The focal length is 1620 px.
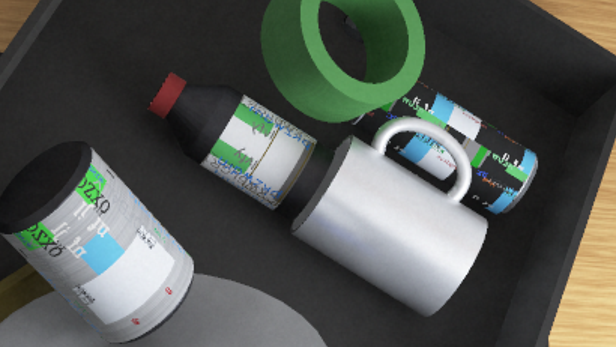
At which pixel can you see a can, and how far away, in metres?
(478, 140), 1.171 metres

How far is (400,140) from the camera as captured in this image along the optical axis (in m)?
1.171

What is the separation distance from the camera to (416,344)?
44.45 inches

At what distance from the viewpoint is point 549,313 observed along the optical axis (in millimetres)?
1097

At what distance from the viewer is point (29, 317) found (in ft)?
3.300

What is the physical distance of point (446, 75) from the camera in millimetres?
1262

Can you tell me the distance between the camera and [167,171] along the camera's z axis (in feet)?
3.642

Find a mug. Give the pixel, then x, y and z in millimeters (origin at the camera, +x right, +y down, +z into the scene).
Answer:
[395,220], at (58, 31, 1078)

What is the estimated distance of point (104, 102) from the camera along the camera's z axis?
3.659 feet

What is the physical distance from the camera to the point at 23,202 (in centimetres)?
94.6
